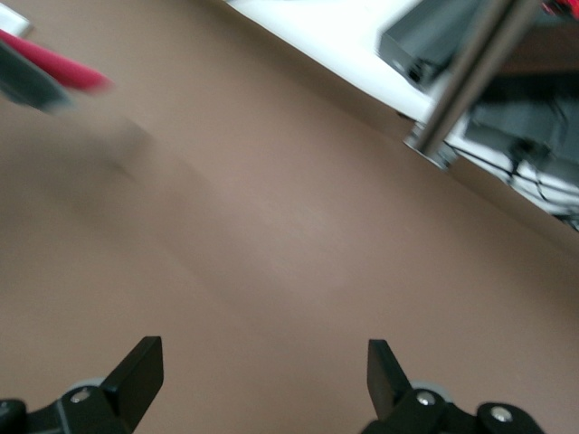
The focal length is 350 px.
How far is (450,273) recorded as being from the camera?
543mm

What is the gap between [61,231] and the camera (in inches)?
24.38

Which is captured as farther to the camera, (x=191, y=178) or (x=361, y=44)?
(x=361, y=44)

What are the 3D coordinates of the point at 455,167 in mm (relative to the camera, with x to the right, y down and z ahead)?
(277, -86, 589)

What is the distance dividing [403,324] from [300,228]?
21.7 cm

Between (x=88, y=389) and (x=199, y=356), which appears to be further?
(x=199, y=356)

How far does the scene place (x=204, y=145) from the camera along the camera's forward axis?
0.642 m

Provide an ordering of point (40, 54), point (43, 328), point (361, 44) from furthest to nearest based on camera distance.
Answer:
point (361, 44) → point (43, 328) → point (40, 54)

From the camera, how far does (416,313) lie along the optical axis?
531 millimetres

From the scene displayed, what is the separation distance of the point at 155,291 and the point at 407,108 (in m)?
0.541

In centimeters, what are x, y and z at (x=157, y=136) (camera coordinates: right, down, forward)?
(-25.1, -15.3, 65.5)

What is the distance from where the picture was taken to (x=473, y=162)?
23.15 inches

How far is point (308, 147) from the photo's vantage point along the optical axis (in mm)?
623

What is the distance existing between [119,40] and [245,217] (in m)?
0.485

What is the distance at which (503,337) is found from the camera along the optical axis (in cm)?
51.1

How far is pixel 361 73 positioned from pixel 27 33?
0.721m

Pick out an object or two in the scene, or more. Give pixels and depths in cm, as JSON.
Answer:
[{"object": "metal post", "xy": [469, 72], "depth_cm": 40.2}, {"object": "towel", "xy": [50, 68], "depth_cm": 47.6}]

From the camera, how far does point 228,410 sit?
0.517m
